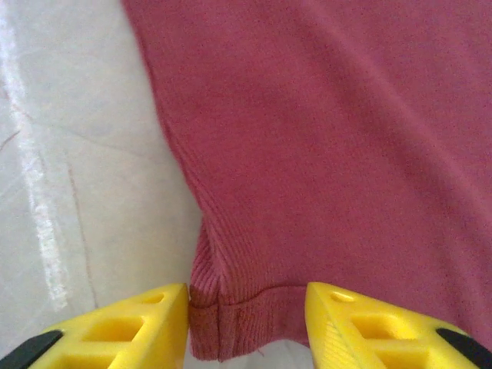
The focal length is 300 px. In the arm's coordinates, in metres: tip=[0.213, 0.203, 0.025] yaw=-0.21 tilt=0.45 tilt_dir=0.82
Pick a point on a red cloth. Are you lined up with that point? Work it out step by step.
Red cloth: at (327, 124)
Where the gripper would land: (243, 292)
Error right in the picture ≈ 0.036 m
Error up in the picture ≈ 0.056 m
Picture right, in the arm's axes = (cos(yaw), sin(yaw)) = (cos(-0.21), sin(-0.21)) = (0.978, -0.208)
Picture up, in the arm's axes = (-sin(yaw), cos(yaw)) = (0.208, 0.978)
Move = error right × picture right + error up × picture up = 0.036 × (0.978, -0.208) + 0.056 × (0.208, 0.978) = (0.047, 0.047) m
Goal = tip + move = (0.213, 0.203) + (0.047, 0.047) = (0.260, 0.250) m
Length of the move = √(0.047² + 0.047²) = 0.066 m
Lined up (within 0.02 m)? 0.066 ≥ 0.02, so no
